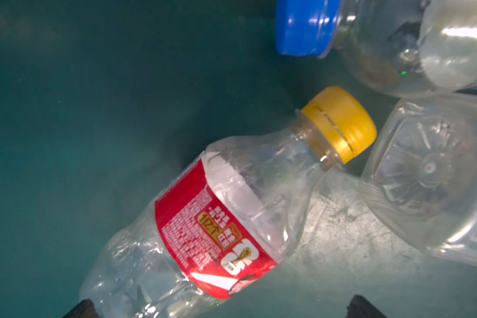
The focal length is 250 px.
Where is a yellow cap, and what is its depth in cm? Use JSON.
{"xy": [337, 114], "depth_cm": 9.6}
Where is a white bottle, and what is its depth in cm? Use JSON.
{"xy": [215, 231], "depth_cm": 10.1}
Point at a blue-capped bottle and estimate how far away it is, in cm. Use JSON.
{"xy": [451, 10], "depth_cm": 7.5}
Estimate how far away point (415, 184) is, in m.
0.105
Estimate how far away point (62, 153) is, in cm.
15.8
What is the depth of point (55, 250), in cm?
18.1
